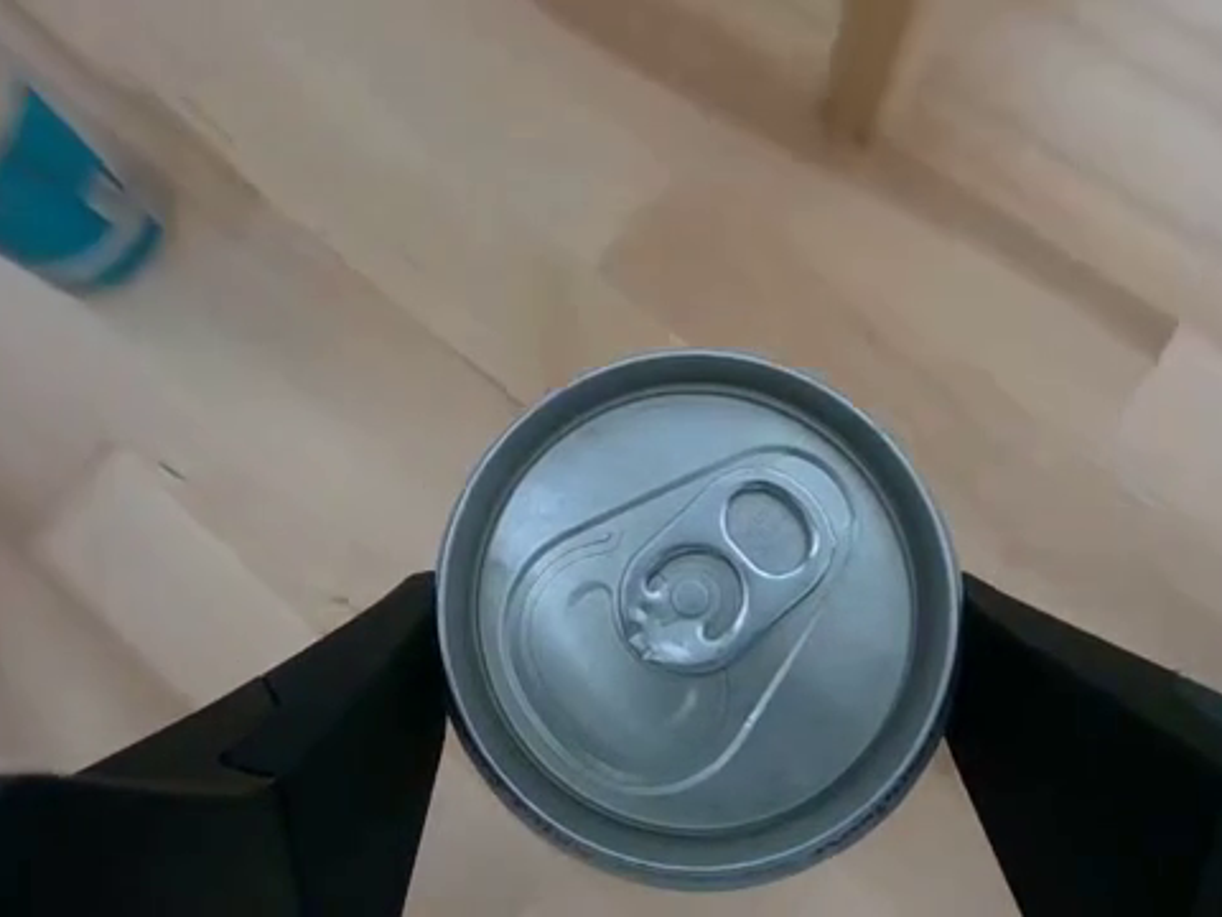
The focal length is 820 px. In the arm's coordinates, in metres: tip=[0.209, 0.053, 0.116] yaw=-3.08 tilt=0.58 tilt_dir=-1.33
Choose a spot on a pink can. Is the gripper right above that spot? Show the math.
Pink can: pixel (696, 615)
Where the gripper would land: (699, 604)
Gap right in the image ≈ 0.000 m
Gap up in the image ≈ -0.002 m
Image right, in the arm's axes = (cos(yaw), sin(yaw)) = (cos(-3.08), sin(-3.08)) = (-0.998, -0.062)
Image up, in the arm's axes = (-sin(yaw), cos(yaw)) = (0.062, -0.998)
Move = gap right × image right + gap up × image up = 0.000 × (-0.998, -0.062) + (-0.002) × (0.062, -0.998) = (0.000, 0.002) m
Goal = tip + move = (0.209, 0.053) + (0.000, 0.002) = (0.209, 0.055) m
Distance to move = √(0.000² + 0.002²) = 0.002 m
Lined up (within 0.02 m)? 0.002 < 0.02, so yes
